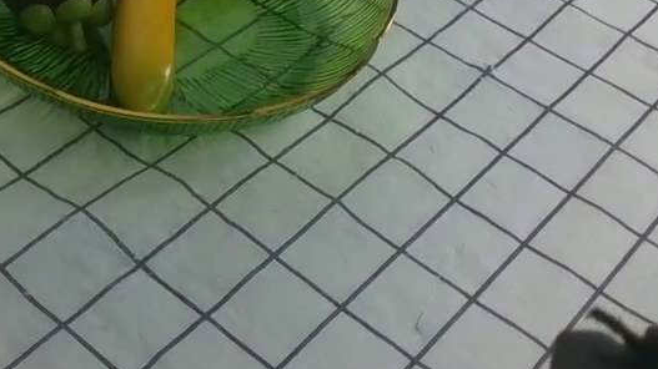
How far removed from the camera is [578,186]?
0.62 metres

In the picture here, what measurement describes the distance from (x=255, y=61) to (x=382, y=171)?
0.340ft

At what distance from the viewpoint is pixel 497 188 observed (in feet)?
1.98

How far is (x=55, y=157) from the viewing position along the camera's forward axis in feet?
1.83

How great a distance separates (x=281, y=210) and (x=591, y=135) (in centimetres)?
19.3

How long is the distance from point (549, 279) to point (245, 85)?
191 mm

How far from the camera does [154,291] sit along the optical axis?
51.1cm

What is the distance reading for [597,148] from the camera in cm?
64.2

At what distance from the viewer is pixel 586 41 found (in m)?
0.71

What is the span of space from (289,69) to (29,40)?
147 millimetres

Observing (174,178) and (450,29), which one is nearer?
(174,178)

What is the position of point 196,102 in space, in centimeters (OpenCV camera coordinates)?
(-7.1, -4.4, 60.5)

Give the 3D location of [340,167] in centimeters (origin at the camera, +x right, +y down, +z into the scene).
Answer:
(0.6, -0.9, 59.3)

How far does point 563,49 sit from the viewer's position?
70.4 cm

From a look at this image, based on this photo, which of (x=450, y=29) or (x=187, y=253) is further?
(x=450, y=29)

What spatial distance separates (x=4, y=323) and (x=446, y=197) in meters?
0.24

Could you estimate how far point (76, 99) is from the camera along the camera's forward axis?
535 millimetres

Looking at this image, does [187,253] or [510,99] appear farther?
[510,99]

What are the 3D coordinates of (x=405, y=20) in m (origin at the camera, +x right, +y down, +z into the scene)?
(0.046, -0.101, 0.697)

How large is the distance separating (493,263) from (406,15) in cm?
19.9

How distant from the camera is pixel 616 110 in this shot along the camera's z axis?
0.67m
